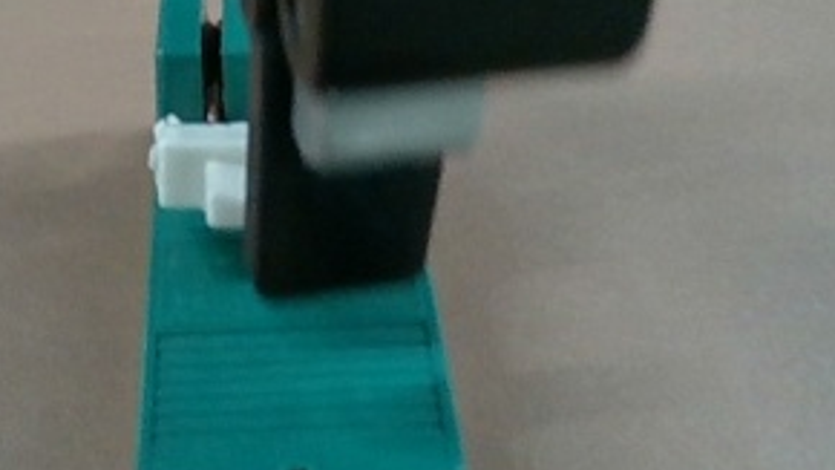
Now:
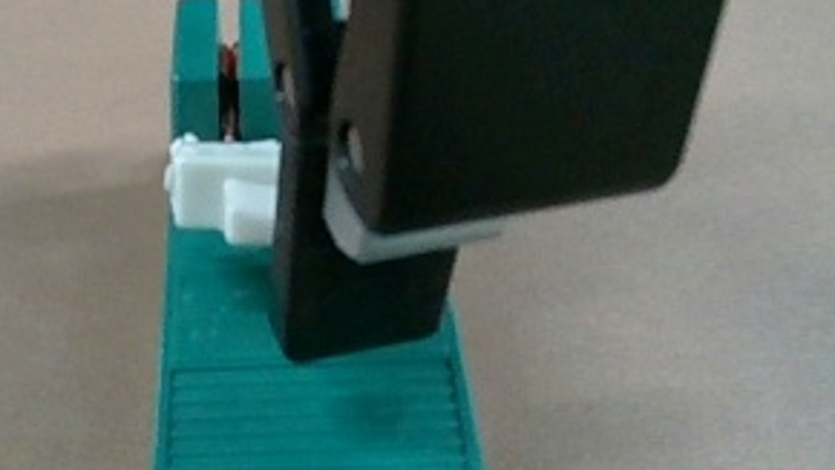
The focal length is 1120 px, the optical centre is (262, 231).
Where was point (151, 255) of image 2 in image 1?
[138, 227]
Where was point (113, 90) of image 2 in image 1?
[101, 69]
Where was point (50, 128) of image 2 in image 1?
[39, 105]
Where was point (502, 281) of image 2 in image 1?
[481, 249]
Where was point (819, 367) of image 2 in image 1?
[787, 332]
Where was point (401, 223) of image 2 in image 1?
moved
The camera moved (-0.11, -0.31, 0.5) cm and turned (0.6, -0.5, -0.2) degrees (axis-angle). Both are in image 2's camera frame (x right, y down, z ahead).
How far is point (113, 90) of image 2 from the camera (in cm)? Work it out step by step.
In image 1: (101, 69)
Lens distortion: small
Without the rotation = (101, 69) rotated by (-0.6, 0.5, 0.2) degrees = (112, 81)
Disparity in y = 81 - 90 = -9 px, too small to triangulate
Depth by eye: about 26.4 cm
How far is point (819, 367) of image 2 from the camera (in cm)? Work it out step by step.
In image 1: (787, 332)
Lens distortion: small
Without the rotation = (787, 332) rotated by (-0.6, 0.5, 0.2) degrees = (799, 346)
Disparity in y = 346 - 367 = -21 px
Pixels from centre = 346 - 231 = 115 px
Depth = (focal length * move down - pixels from centre * move ahead) / disparity = (1120 * (-0.31) - 115 * 0.5) / (-21) = (-347.2 - 57.5) / (-21) = -404.7 / (-21) = 19.3 cm
